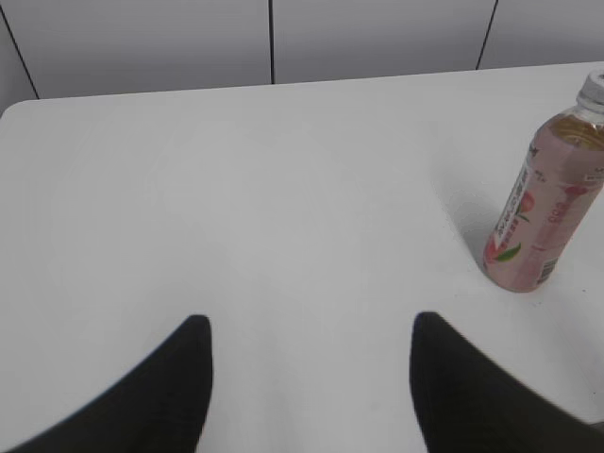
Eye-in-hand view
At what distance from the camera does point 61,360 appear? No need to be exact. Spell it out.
Thirty-nine centimetres

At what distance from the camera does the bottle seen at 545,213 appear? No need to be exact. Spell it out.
Thirty-eight centimetres

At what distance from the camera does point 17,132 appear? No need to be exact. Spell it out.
Sixty-three centimetres

